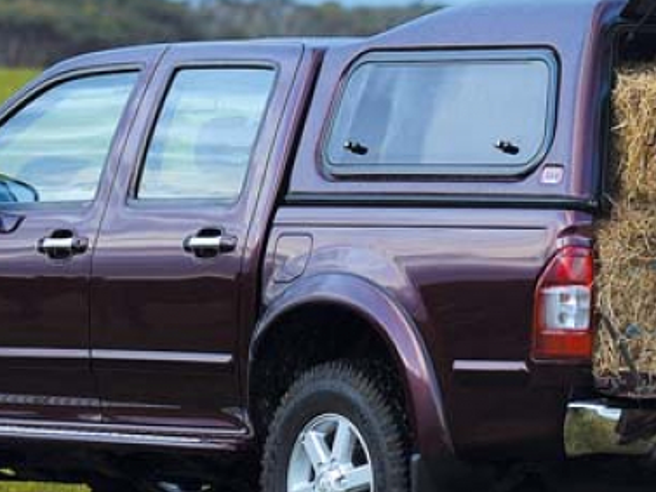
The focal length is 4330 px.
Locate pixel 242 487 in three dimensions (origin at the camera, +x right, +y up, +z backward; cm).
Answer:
(-36, -101, -1814)

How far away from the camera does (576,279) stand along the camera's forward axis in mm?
14352

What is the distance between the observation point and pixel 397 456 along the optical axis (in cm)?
1523

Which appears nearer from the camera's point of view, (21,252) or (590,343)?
(590,343)

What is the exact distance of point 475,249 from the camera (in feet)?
48.6

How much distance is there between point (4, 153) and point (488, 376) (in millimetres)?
4057

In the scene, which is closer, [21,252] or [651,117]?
[651,117]

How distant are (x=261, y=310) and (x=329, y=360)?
358mm

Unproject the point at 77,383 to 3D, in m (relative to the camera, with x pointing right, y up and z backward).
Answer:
(-1.00, -0.55, -17.22)

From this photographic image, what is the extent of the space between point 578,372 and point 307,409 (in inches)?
69.2

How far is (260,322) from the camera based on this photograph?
52.3 feet

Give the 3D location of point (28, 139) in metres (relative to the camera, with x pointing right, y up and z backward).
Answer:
(-1.25, 0.44, -18.11)

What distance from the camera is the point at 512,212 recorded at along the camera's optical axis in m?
14.7

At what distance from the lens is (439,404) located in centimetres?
1493

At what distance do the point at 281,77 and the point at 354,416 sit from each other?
5.57 feet

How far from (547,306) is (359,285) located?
1177mm

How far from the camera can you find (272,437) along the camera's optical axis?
630 inches

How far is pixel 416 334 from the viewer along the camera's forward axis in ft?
49.3

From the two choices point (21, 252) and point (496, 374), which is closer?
point (496, 374)

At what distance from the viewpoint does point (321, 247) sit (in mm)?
15796

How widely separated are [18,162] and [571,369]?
171 inches
